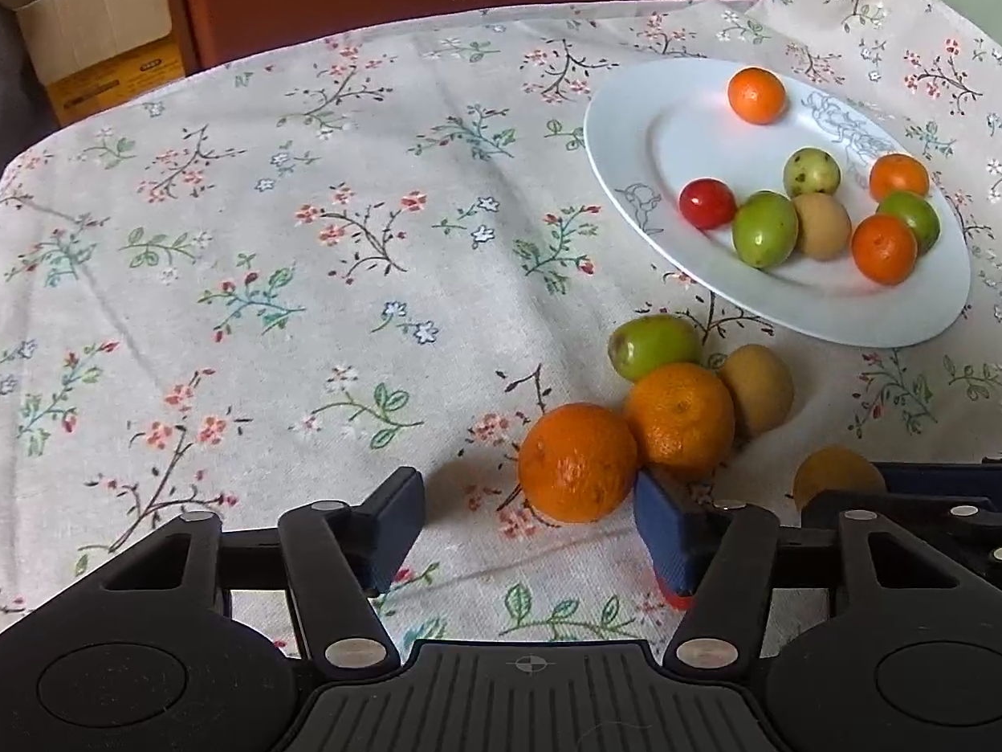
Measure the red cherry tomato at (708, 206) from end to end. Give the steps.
Actual span ≈ 2.1 cm
Edge pixels: (695, 180), (718, 227)
Span in the image = √((718 − 695)² + (227 − 180)²) = 52 px
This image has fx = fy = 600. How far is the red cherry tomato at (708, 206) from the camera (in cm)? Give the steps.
Depth = focal length × actual span / span in the image = 600 × 2.1 / 52 = 24.2 cm
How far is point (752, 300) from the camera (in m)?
0.208
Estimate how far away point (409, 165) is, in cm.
25.4
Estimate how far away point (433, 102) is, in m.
0.287
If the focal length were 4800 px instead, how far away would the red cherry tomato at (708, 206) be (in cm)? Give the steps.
Depth = focal length × actual span / span in the image = 4800 × 2.1 / 52 = 193.8 cm
